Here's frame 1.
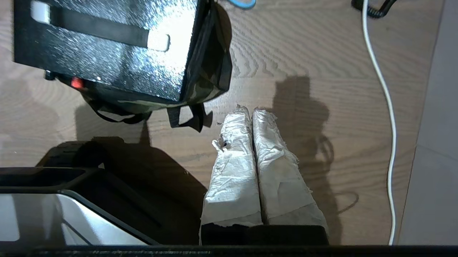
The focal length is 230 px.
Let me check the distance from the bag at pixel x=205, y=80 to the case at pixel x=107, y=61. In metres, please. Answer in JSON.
{"value_m": 0.152}

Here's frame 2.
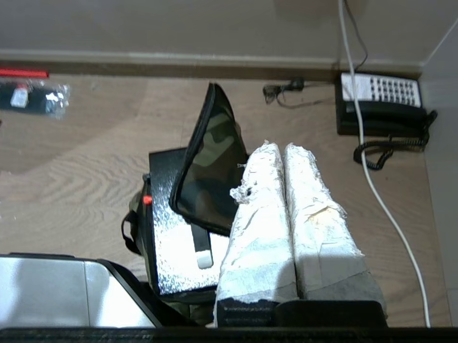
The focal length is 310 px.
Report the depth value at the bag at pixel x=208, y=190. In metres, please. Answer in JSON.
{"value_m": 0.526}

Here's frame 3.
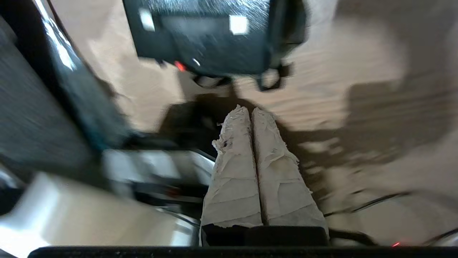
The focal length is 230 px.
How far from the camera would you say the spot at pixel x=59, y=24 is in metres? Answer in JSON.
{"value_m": 0.665}

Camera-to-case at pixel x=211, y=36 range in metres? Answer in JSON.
{"value_m": 0.394}

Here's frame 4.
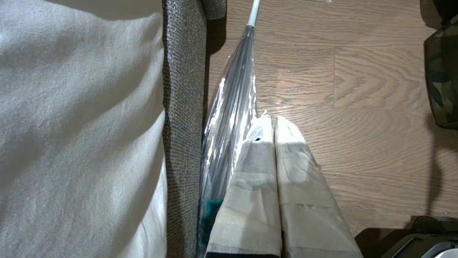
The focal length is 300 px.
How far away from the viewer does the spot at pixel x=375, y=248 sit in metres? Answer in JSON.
{"value_m": 0.584}

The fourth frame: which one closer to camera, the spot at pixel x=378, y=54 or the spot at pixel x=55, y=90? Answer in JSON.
{"value": "spot at pixel x=55, y=90"}

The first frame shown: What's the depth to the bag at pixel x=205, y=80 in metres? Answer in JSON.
{"value_m": 0.393}

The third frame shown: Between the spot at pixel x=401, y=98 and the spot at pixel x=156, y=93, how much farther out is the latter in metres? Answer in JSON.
{"value_m": 0.225}

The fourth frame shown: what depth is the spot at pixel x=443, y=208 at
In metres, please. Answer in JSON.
{"value_m": 0.579}

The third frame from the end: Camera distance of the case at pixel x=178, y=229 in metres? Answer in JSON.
{"value_m": 0.544}

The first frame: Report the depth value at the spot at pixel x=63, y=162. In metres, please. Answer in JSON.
{"value_m": 0.422}

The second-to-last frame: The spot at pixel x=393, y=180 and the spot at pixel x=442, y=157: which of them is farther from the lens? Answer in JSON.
{"value": "spot at pixel x=393, y=180"}

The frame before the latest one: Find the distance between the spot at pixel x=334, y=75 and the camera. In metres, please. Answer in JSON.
{"value_m": 0.521}

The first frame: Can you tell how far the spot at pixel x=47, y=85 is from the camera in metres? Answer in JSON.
{"value_m": 0.516}

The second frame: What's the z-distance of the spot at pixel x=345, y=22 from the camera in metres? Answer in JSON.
{"value_m": 0.640}

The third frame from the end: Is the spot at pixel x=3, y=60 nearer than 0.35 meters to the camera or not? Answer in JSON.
{"value": false}

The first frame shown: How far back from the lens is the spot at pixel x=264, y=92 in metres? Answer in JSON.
{"value_m": 0.496}

